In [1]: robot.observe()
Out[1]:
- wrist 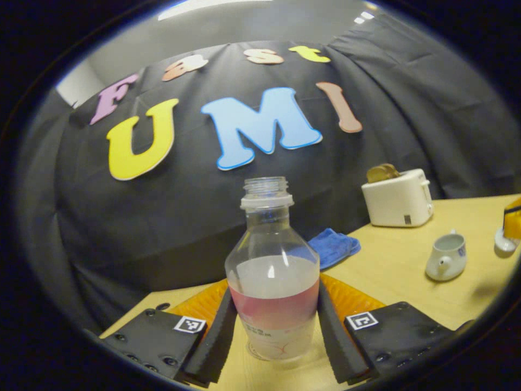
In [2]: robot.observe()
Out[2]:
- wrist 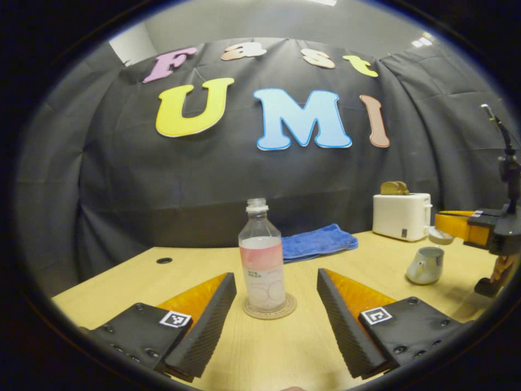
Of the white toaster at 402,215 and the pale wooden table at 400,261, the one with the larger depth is the white toaster.
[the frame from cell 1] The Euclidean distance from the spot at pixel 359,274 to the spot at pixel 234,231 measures thirty-seven centimetres.
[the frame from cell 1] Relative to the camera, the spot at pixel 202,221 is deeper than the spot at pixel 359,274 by seventeen centimetres.
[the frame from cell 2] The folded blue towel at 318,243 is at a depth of fifty-four centimetres.
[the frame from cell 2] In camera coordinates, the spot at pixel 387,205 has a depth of fifty-three centimetres.
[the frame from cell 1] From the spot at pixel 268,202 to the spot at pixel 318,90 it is seventy-seven centimetres.
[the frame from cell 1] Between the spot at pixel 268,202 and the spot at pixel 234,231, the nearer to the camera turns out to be the spot at pixel 268,202.
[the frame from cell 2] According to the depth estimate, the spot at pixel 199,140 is sixty-one centimetres from the camera.
